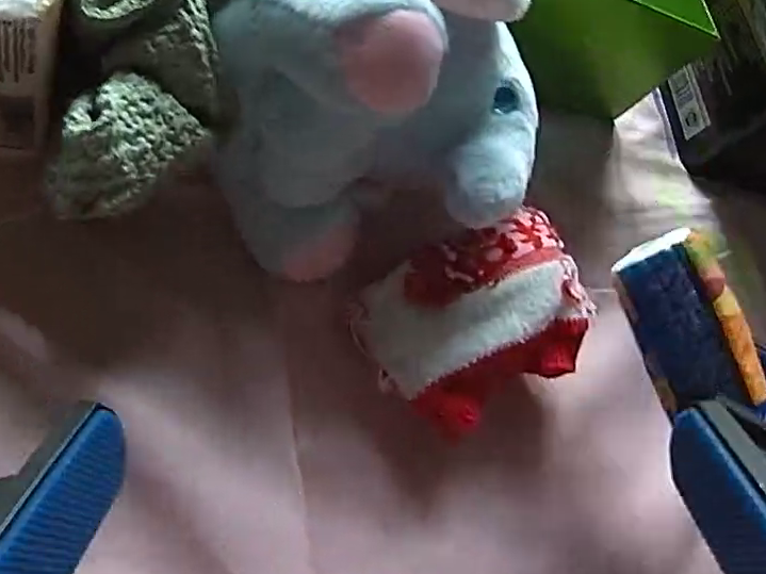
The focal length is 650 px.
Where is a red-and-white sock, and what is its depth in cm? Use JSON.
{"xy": [478, 325], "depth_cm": 18.0}
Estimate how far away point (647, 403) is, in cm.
23.8
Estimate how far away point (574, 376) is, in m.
0.228
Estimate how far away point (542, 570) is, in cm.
18.8
